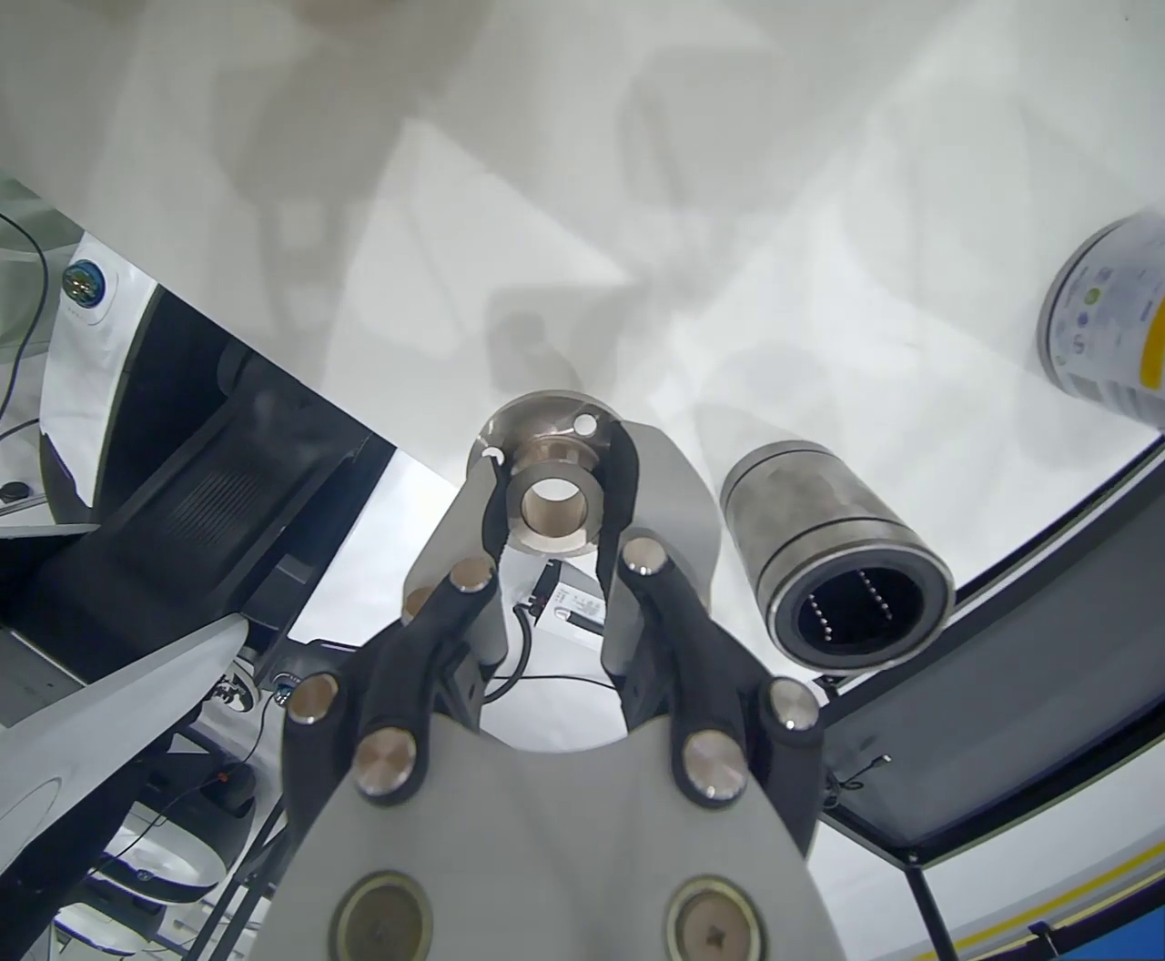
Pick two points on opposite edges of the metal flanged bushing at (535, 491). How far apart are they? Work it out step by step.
True size ≈ 5.0 cm
Endpoints: (527, 552), (549, 391)
Apparent size = √((549 - 527)² + (552 - 391)²) = 162 px
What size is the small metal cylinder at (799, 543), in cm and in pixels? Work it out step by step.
True size ≈ 8.5 cm
Endpoints: (729, 473), (911, 655)
Apparent size = √((911 - 729)² + (655 - 473)²) = 257 px
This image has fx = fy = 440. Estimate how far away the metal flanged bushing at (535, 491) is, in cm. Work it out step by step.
Distance = focal length · true size / apparent size = 440 · 5.0 / 162 = 13.6 cm
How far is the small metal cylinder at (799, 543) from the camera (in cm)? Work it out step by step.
Distance = focal length · true size / apparent size = 440 · 8.5 / 257 = 14.6 cm
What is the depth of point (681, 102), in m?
0.130
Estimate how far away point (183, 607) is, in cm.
47.9
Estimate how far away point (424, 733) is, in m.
0.062
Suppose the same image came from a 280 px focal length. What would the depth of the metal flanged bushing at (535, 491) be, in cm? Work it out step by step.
Distance = focal length · true size / apparent size = 280 · 5.0 / 162 = 8.6 cm
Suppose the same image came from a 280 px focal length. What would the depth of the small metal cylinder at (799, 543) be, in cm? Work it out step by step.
Distance = focal length · true size / apparent size = 280 · 8.5 / 257 = 9.3 cm
